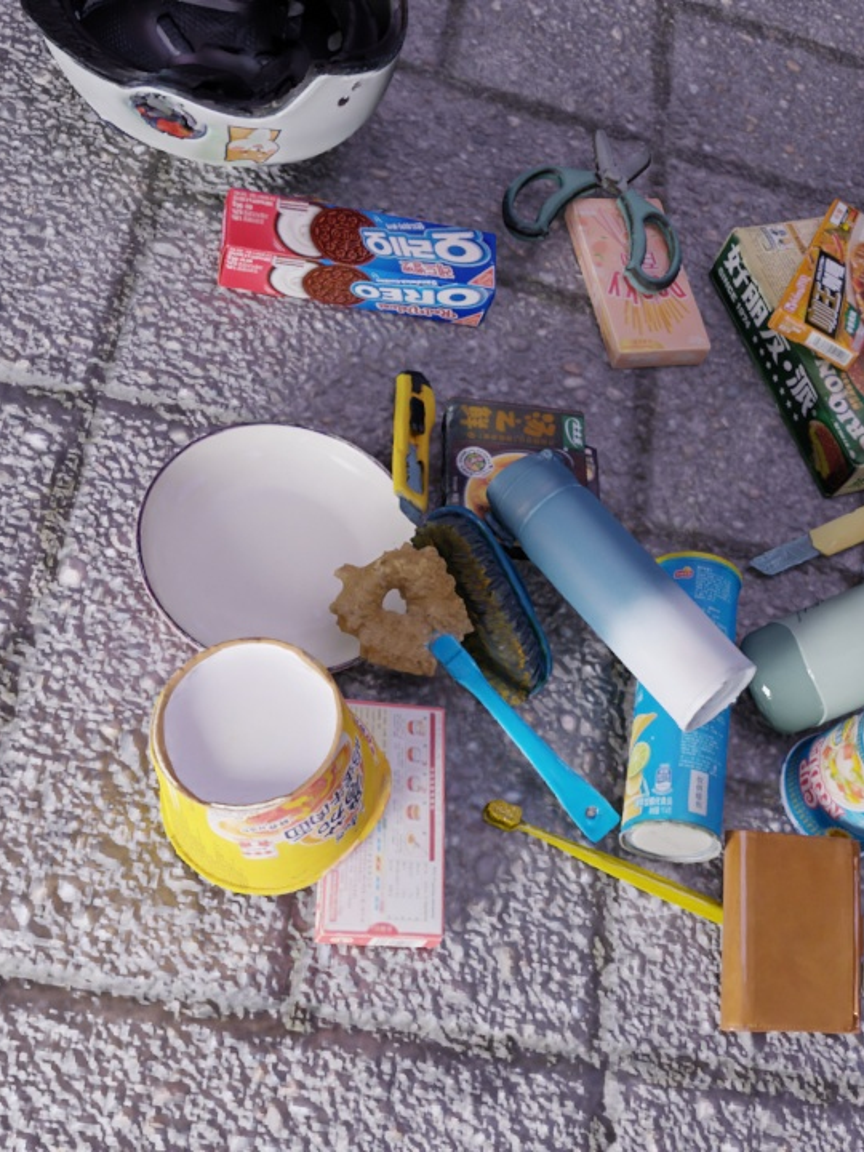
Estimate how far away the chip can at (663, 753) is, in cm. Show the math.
Opposite edges: (692, 552), (668, 862)
Actual span across the line of sight ≈ 21.8 cm
Apparent span = sqrt((692 - 668)^2 + (862 - 552)^2) = 311 px
Focal length ≈ 1470 px
Distance = focal length * actual span / apparent span = 1470 * 21.8 / 311 = 103.0 cm
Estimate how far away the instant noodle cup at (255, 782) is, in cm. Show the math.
Opposite edges: (270, 639), (270, 895)
Actual span across the line of sight ≈ 15.2 cm
Apparent span = 895 - 639 = 256 px
Distance = focal length * actual span / apparent span = 1470 * 15.2 / 256 = 87.3 cm
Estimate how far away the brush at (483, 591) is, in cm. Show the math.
Opposite edges: (440, 507), (533, 692)
Actual span across the line of sight ≈ 14.3 cm
Apparent span = sqrt((533 - 440)^2 + (692 - 507)^2) = 207 px
Distance = focal length * actual span / apparent span = 1470 * 14.3 / 207 = 101.6 cm
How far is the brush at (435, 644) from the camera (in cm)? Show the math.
Opposite edges: (390, 549), (592, 842)
Actual span across the line of sight ≈ 23.4 cm
Apparent span = sqrt((592 - 390)^2 + (842 - 549)^2) = 356 px
Distance = focal length * actual span / apparent span = 1470 * 23.4 / 356 = 96.6 cm
